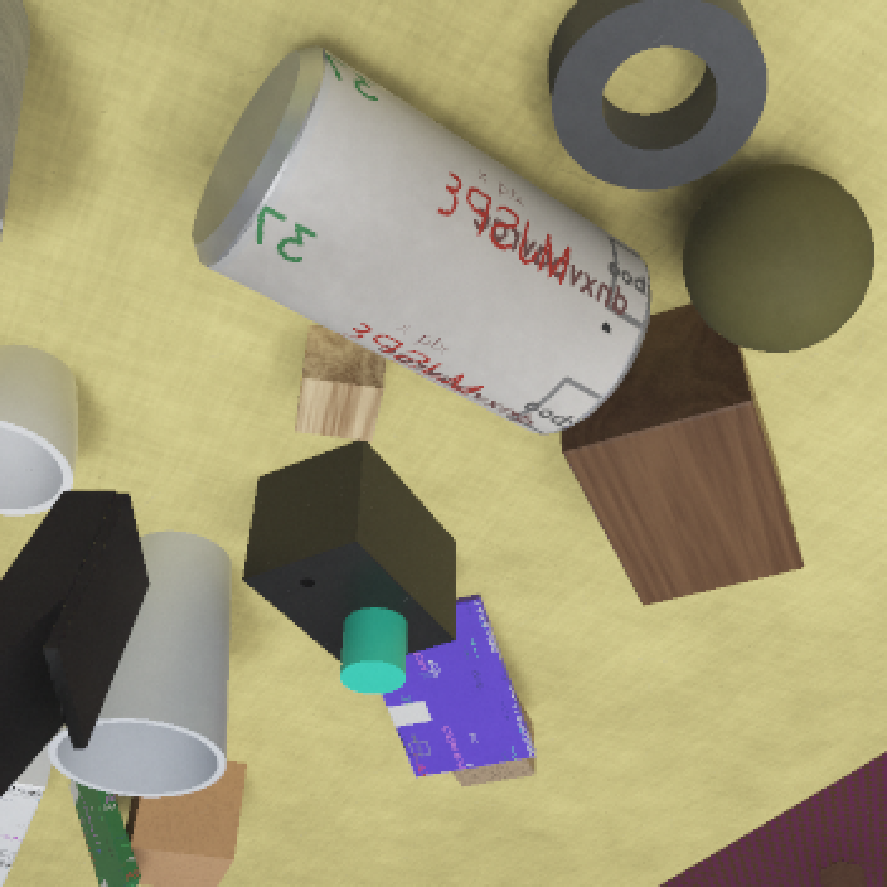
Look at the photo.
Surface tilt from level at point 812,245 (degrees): 47
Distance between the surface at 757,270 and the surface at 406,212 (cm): 10.1
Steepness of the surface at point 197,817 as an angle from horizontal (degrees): 90
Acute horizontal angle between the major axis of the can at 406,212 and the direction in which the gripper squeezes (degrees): 37
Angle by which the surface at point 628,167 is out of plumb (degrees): 90
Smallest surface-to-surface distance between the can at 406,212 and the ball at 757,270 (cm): 1.1
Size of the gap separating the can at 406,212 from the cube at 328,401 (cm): 2.7
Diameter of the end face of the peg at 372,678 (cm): 2.5
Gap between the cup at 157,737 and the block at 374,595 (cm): 3.6
